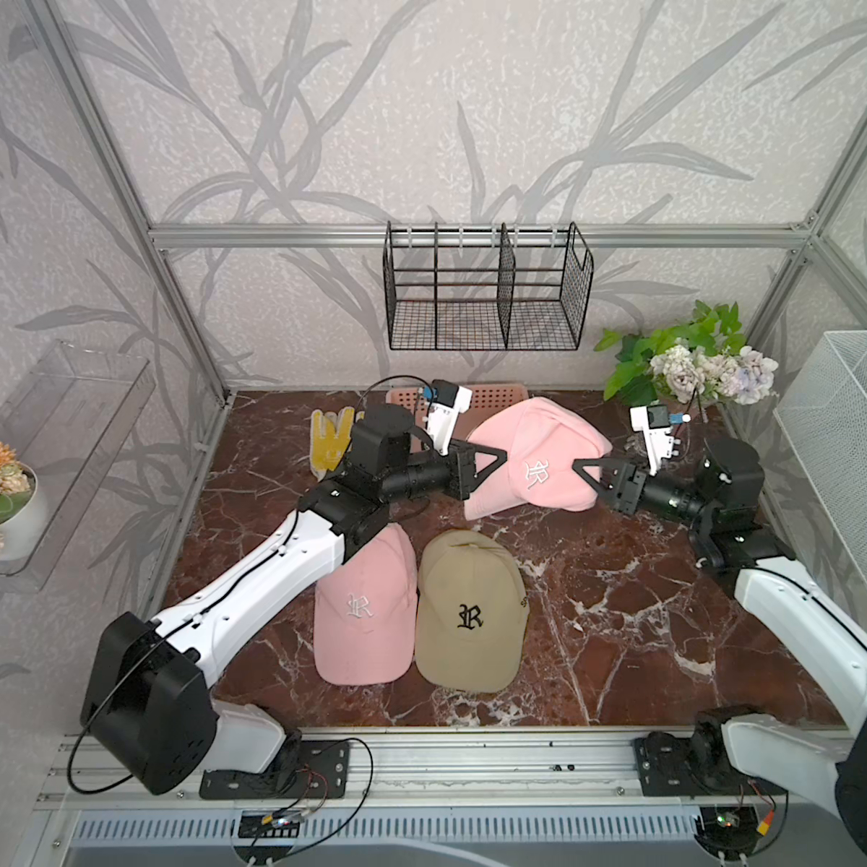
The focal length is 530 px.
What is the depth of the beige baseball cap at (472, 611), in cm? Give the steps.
Edge pixels: (415, 611), (529, 611)
Actual size: about 18.7 cm
Size in the image = 529 - 415 = 114 px
Depth = focal length * actual size / size in the image = 530 * 18.7 / 114 = 86.9 cm
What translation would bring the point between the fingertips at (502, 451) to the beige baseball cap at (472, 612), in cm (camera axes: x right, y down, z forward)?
-3.7, 25.5, 9.9
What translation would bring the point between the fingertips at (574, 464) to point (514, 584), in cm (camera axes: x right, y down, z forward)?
-7.3, 19.9, 10.8
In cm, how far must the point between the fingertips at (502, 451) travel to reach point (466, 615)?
27.9
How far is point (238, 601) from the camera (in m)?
0.47
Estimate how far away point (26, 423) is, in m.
0.71
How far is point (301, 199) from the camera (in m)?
0.93
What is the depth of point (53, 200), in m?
0.76
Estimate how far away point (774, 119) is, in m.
0.84
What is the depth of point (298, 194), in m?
0.92
